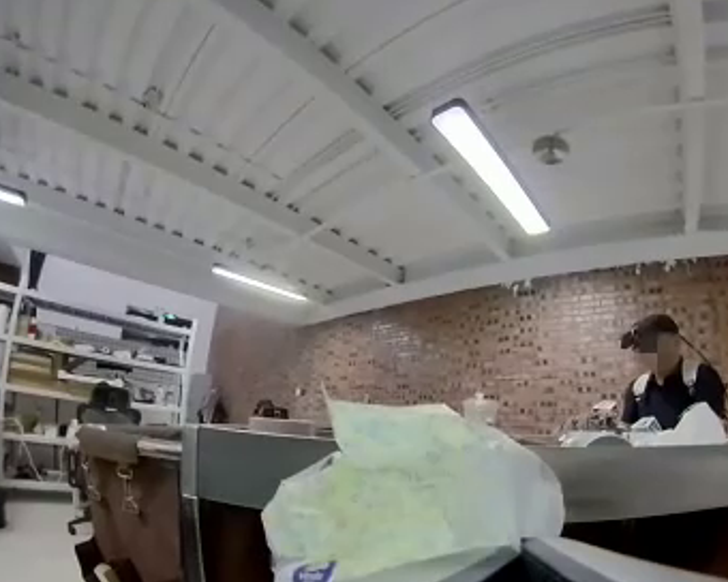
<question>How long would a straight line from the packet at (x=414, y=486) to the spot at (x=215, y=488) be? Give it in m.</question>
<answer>roughly 0.31 m</answer>
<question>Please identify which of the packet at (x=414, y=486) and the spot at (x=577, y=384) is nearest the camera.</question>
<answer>the packet at (x=414, y=486)</answer>
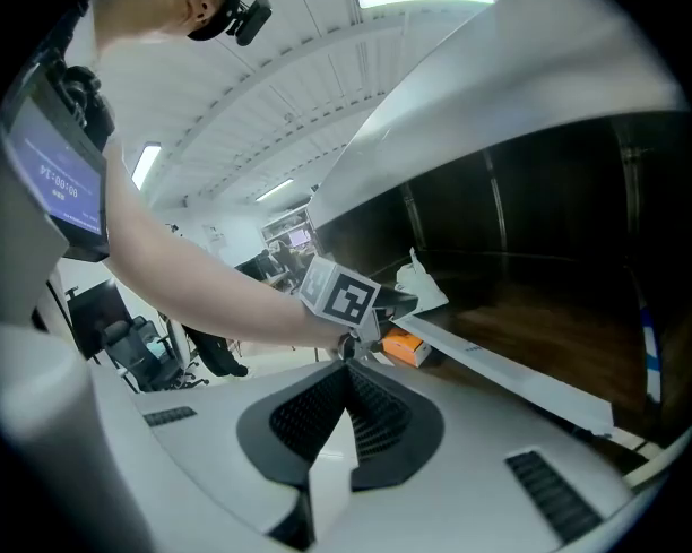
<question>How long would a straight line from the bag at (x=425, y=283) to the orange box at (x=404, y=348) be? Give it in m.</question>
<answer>roughly 0.31 m</answer>
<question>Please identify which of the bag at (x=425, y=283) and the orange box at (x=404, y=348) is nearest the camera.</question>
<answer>the bag</answer>
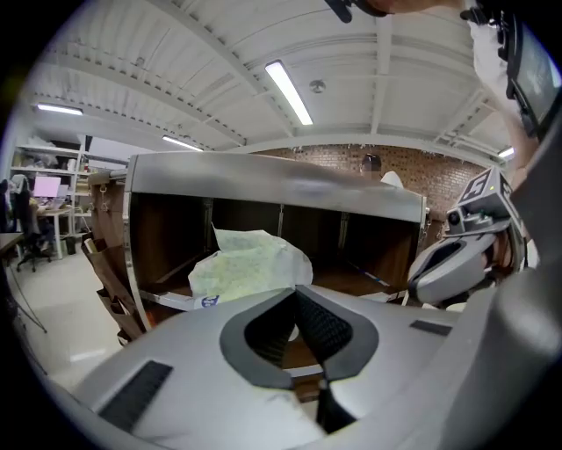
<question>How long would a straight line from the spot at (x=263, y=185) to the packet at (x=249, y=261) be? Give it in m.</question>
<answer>roughly 0.13 m</answer>
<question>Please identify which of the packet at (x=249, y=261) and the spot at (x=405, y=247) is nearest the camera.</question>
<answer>the packet at (x=249, y=261)</answer>
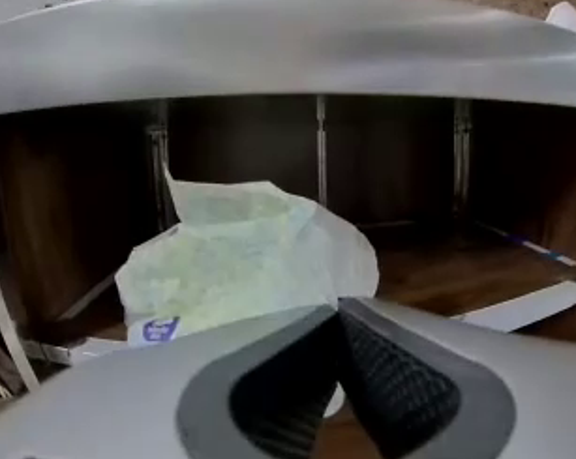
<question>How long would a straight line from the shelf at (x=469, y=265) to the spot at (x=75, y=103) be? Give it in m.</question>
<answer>roughly 0.50 m</answer>
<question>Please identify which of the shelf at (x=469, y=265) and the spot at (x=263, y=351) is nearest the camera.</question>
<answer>the spot at (x=263, y=351)</answer>
